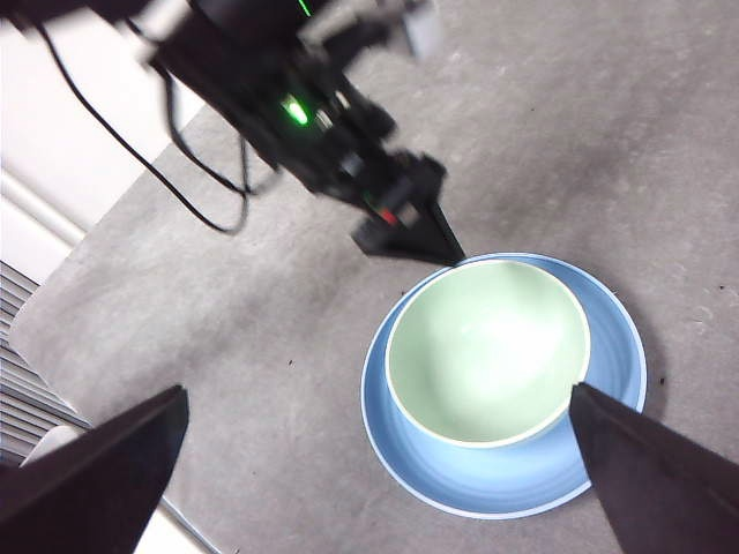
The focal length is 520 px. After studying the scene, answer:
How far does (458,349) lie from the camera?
405 mm

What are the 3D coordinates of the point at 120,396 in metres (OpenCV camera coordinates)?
(-0.269, 0.126, 0.545)

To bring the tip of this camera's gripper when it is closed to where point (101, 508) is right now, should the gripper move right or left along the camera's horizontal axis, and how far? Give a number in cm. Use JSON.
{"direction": "left", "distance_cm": 4.9}

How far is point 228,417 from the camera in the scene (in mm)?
470

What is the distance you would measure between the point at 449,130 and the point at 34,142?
1124 millimetres

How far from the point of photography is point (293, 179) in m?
0.64

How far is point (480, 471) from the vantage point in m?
0.35

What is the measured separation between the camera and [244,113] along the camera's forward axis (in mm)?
264

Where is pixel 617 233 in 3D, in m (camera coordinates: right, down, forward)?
(0.188, -0.033, 0.413)

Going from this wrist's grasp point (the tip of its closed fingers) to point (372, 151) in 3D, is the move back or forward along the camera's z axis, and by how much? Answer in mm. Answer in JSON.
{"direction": "forward", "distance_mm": 166}

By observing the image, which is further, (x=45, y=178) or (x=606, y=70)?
(x=45, y=178)

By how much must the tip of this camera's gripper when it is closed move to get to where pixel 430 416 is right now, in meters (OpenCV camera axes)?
(0.034, 0.067, 0.235)

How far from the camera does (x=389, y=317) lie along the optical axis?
16.74 inches

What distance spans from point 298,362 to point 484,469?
193mm

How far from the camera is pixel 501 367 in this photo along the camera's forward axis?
390 mm

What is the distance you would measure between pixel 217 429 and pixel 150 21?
0.34m

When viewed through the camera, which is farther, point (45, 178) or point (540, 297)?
point (45, 178)

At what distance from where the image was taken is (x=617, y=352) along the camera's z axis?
348 millimetres

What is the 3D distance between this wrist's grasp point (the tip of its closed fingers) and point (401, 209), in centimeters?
19.5

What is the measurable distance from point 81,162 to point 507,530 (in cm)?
137.0

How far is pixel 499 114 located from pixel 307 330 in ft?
0.99

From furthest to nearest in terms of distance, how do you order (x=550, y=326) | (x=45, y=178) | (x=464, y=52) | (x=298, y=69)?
1. (x=45, y=178)
2. (x=464, y=52)
3. (x=550, y=326)
4. (x=298, y=69)

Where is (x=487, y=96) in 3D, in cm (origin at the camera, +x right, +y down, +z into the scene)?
(12.0, -19.7, 57.4)

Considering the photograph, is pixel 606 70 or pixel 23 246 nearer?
pixel 606 70

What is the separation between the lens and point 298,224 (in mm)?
584

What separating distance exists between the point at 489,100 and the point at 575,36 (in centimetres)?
11.7

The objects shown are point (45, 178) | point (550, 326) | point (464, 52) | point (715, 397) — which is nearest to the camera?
point (715, 397)
